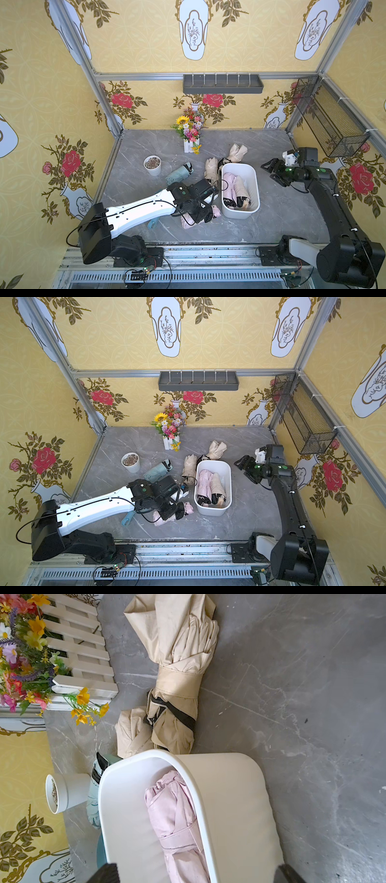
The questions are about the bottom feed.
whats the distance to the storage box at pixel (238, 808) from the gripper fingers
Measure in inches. 4.4 in.
